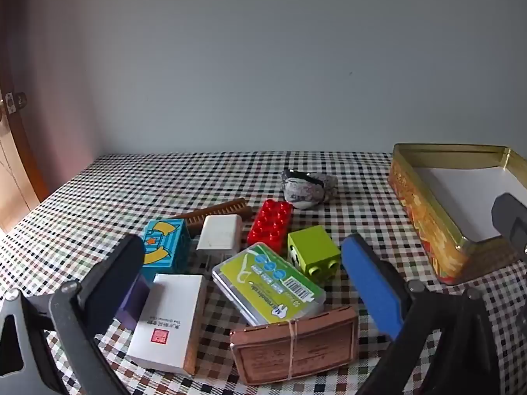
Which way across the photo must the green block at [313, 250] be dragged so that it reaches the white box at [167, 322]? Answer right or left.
Left

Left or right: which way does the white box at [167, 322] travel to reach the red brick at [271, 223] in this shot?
Right

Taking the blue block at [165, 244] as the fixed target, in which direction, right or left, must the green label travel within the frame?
Left

